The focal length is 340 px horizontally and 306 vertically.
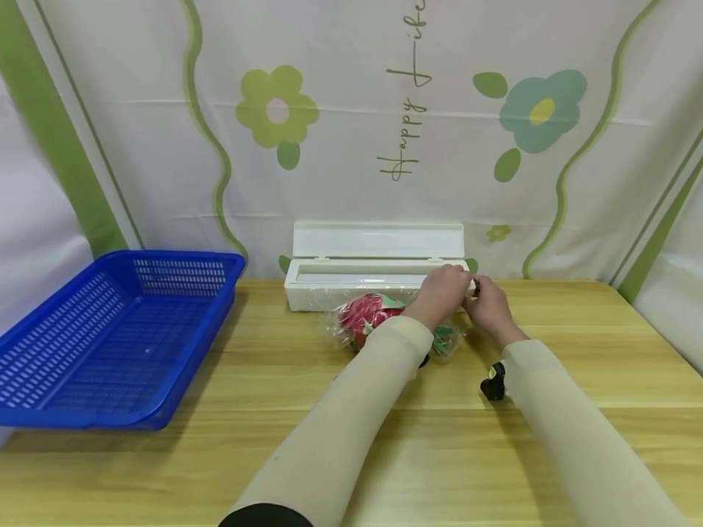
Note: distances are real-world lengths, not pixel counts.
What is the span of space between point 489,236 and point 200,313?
0.593m

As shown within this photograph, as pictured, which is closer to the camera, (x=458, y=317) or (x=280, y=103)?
(x=280, y=103)

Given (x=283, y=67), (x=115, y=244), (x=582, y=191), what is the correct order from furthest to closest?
(x=115, y=244) → (x=582, y=191) → (x=283, y=67)

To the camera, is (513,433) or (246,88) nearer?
(513,433)

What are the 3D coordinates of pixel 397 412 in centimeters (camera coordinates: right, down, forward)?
(6.7, 23.8, 48.6)

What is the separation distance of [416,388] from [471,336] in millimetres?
158

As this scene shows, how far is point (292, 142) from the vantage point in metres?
0.573

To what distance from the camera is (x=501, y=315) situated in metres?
0.524

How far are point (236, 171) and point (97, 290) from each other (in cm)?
33.3

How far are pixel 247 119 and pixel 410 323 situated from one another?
43.0 cm

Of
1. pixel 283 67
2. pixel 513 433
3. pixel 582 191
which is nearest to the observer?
pixel 513 433

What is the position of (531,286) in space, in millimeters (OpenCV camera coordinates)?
(392, 57, 725)

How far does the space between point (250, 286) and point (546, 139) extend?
0.634 meters

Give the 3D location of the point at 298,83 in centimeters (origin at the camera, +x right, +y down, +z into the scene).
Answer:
(-7.9, -29.9, 51.4)

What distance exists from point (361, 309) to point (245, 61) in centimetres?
43.2

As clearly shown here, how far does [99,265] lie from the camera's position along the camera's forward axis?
0.614m

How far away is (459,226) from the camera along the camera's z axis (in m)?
0.670

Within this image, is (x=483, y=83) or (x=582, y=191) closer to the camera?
(x=483, y=83)

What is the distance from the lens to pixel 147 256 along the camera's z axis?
2.145ft

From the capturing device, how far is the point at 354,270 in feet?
2.206

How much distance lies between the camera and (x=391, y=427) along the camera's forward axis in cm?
46.9

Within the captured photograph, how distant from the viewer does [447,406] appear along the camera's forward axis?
489 mm

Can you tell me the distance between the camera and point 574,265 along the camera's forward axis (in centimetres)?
71.3
